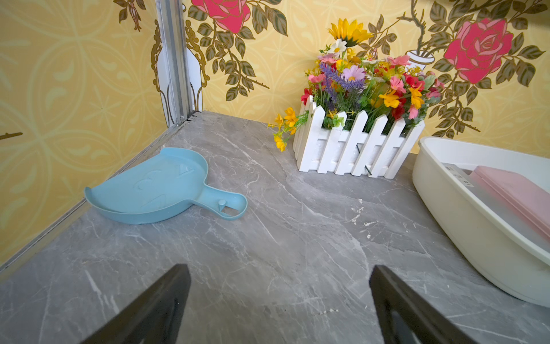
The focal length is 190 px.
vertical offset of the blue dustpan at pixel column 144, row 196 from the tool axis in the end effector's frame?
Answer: For the arm to point straight at the blue dustpan at pixel column 144, row 196, its up/down shift in the gripper frame is 64 millimetres down.
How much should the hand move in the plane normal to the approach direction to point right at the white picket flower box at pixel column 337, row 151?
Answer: The sideways and vertical offset from the gripper's axis to the white picket flower box at pixel column 337, row 151 is 110 millimetres to the right and 46 millimetres down.
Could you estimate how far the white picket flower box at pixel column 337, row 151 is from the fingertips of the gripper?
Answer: Measured from the fingertips, the white picket flower box at pixel column 337, row 151 is 287 millimetres away.
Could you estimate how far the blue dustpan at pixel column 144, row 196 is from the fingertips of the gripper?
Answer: Measured from the fingertips, the blue dustpan at pixel column 144, row 196 is 246 millimetres away.
